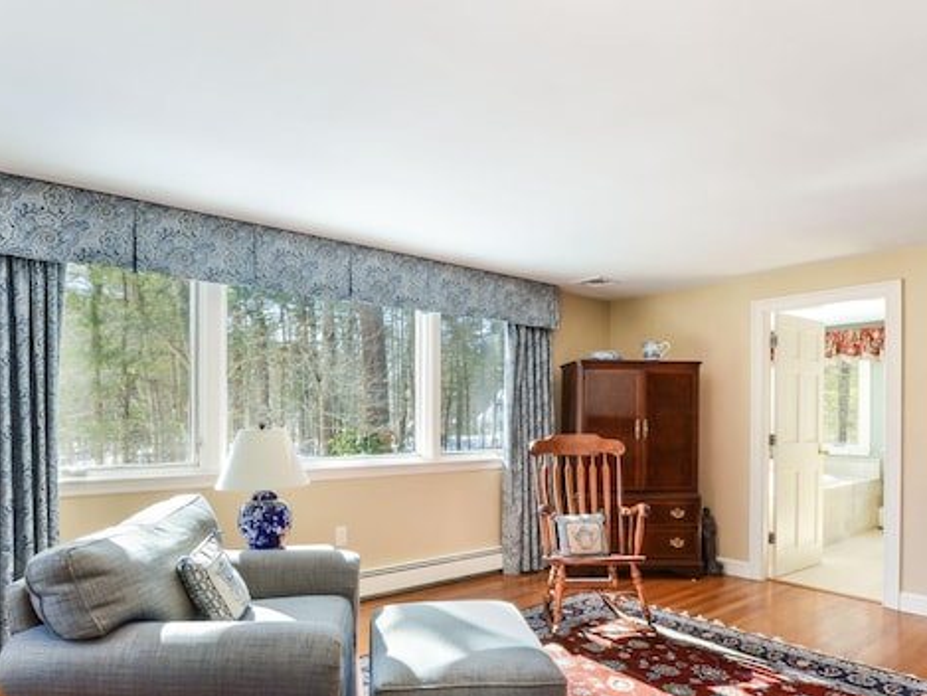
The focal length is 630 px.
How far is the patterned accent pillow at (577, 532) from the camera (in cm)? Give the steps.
Opposite edges: (556, 534), (606, 534)
True size ≈ 26.5 cm
Apparent size = 606 - 556 = 50 px
Depth = focal length · true size / apparent size = 630 · 26.5 / 50 = 333.9 cm
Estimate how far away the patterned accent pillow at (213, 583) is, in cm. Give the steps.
Opposite edges: (196, 546), (243, 620)
True size ≈ 26.4 cm
Apparent size = √((243 - 196)² + (620 - 546)²) = 88 px
Depth = focal length · true size / apparent size = 630 · 26.4 / 88 = 189.0 cm
